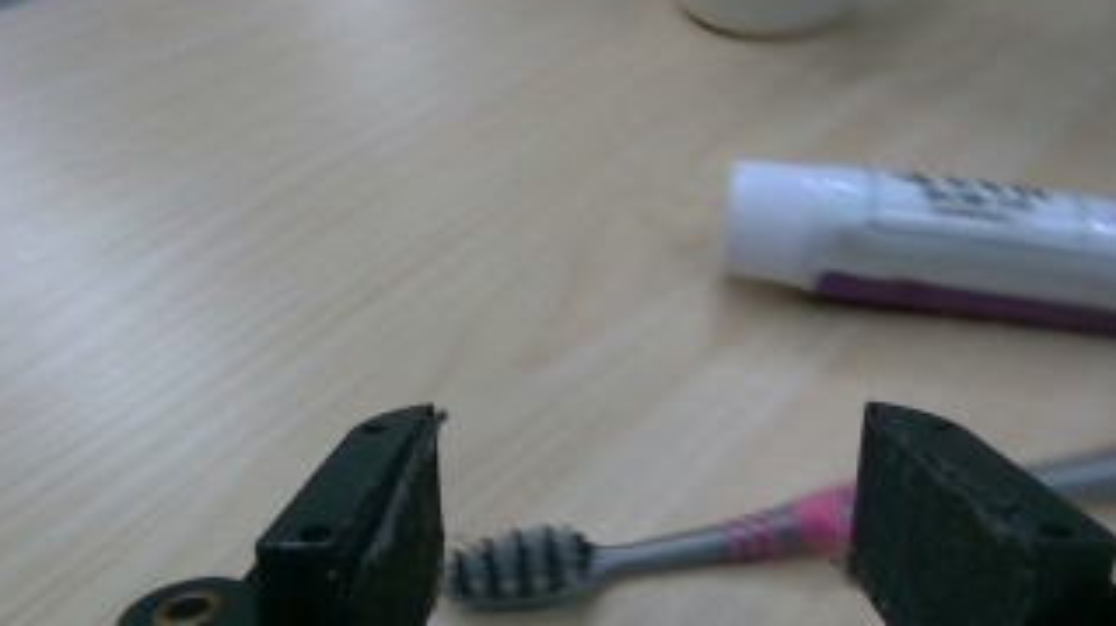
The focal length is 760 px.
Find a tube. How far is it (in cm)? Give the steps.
Position in the image: (883, 236)
Edges: (1024, 320), (1040, 191)
Apparent size = sqrt((1040 - 1024)**2 + (320 - 191)**2) = 130 px
Physical size ~ 2.9 cm
Distance from the camera = focal length * physical size / apparent size = 760 * 2.9 / 130 = 17.0 cm
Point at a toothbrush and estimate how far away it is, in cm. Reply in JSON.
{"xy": [537, 568], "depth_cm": 13.9}
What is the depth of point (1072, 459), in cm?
15.5
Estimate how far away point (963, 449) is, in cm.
8.8
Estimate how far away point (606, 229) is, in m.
0.217
